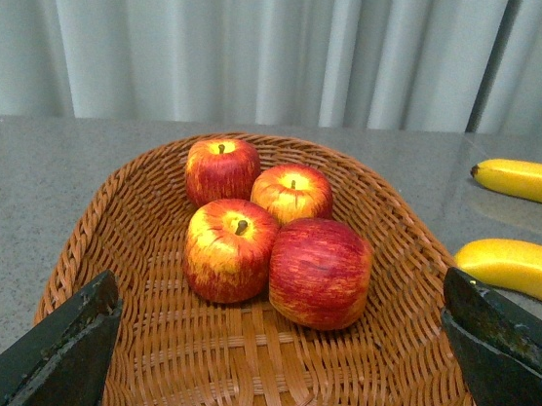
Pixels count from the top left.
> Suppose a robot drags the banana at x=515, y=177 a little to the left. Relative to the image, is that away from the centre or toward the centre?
toward the centre
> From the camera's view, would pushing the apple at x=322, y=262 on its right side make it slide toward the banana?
no
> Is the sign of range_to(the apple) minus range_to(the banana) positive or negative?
negative
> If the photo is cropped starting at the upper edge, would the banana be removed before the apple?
yes
